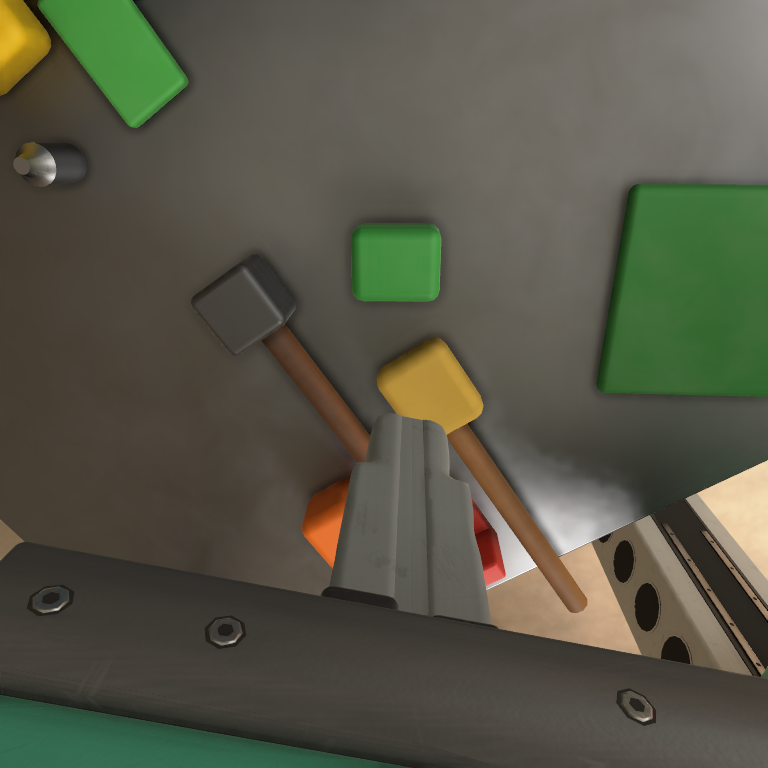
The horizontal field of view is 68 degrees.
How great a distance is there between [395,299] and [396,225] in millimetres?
49

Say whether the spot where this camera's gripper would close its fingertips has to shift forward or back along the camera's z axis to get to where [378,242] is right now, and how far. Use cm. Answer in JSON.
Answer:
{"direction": "forward", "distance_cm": 20.2}

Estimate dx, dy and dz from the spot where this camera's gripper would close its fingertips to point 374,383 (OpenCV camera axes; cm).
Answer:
(-1.4, -1.9, 27.9)

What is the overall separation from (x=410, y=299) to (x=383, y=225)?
5.2cm

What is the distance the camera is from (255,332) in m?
0.38

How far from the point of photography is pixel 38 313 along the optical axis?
0.43 m

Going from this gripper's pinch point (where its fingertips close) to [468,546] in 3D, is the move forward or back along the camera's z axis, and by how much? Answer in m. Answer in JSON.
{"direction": "back", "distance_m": 0.053}

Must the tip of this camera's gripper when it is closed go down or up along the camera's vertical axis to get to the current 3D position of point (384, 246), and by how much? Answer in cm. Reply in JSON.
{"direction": "up", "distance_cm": 10.8}

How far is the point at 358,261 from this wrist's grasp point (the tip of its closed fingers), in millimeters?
232

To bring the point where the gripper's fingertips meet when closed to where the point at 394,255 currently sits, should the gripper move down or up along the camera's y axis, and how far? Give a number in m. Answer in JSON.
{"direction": "up", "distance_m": 0.102}

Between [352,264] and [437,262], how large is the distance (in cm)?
5.6

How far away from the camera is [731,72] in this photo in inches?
13.74

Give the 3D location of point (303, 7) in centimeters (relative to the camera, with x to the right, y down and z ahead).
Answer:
(-4.9, -23.1, 34.6)

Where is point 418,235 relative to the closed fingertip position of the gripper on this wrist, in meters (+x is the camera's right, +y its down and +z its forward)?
(0.016, -0.114, 0.200)

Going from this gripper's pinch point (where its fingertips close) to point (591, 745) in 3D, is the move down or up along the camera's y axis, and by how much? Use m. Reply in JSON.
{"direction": "down", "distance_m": 0.022}

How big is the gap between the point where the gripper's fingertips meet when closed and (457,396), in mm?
254

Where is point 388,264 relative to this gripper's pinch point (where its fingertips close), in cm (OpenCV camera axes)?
(-0.3, -9.7, 20.8)

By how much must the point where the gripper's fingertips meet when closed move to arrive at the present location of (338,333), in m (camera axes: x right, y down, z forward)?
(-0.041, -0.056, 0.264)

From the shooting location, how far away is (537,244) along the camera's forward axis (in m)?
0.40

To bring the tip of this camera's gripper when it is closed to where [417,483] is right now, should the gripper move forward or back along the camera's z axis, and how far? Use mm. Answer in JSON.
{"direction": "back", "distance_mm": 35}
